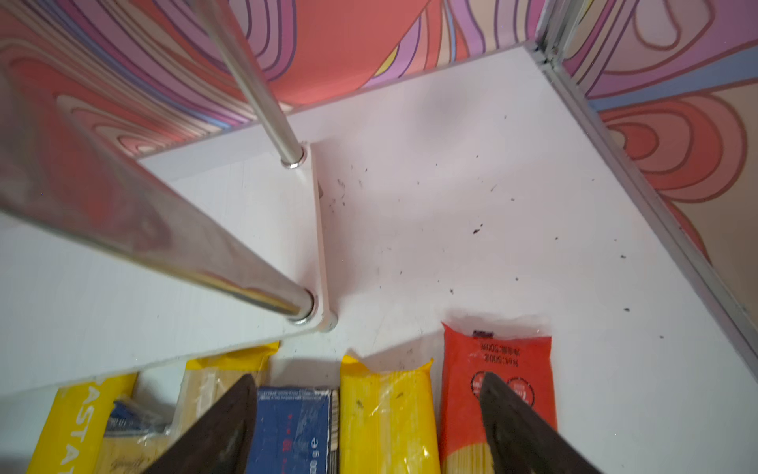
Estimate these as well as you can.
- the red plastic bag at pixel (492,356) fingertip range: 17cm.
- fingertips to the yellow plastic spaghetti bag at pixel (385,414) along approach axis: 7cm.
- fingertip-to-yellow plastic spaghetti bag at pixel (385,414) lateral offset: 2cm right.
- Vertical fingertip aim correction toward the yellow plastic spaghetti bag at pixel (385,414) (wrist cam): Down.
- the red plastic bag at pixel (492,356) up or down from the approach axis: Down.
